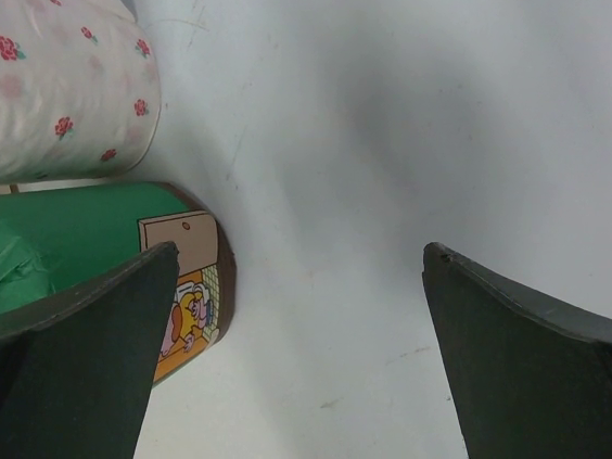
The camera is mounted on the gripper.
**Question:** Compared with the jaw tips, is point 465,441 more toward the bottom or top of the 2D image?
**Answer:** bottom

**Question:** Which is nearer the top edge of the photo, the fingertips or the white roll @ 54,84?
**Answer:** the white roll @ 54,84

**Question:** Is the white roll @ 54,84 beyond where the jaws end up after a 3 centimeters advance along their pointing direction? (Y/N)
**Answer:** Y

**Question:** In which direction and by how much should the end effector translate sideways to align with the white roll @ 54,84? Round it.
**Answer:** 11 centimeters to the left

